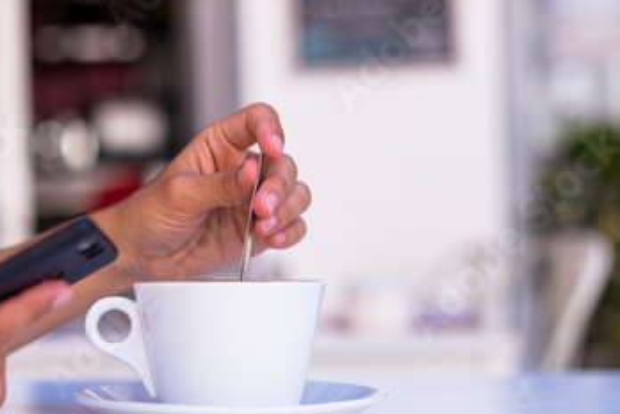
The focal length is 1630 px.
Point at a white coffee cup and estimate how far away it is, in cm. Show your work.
Location: (216, 339)
Endpoints: (88, 336), (312, 343)
Apparent span = √((312 - 88)² + (343 - 336)²) = 224 px
Real span ≈ 11.9 cm
Distance = focal length × real span / apparent span = 1630 × 11.9 / 224 = 86.6 cm
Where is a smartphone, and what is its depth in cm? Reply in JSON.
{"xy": [32, 270], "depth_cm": 74.8}
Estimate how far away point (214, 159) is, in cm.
112.8
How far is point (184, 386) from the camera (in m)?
0.87
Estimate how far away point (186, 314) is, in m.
0.86
